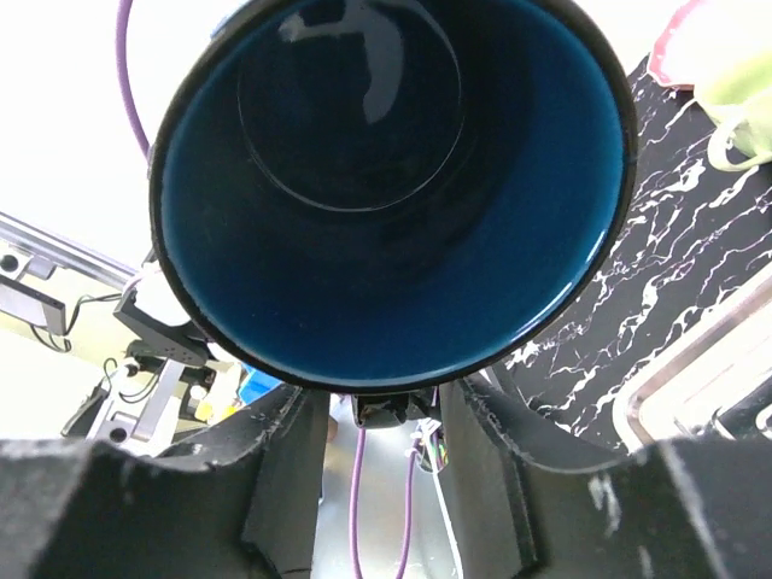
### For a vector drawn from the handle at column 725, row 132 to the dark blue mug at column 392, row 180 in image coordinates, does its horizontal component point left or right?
left

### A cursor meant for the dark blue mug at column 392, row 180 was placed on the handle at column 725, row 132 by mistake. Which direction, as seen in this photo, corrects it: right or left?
left

